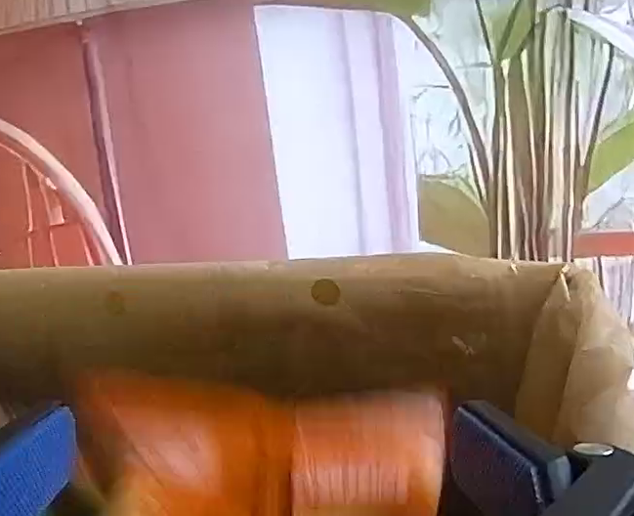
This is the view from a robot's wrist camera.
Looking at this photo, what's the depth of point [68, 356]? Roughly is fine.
304 mm

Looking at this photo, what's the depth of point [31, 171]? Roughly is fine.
455 mm

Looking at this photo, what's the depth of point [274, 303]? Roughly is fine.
277 mm

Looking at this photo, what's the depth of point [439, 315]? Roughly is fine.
261 mm

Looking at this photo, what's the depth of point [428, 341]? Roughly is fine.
264 mm

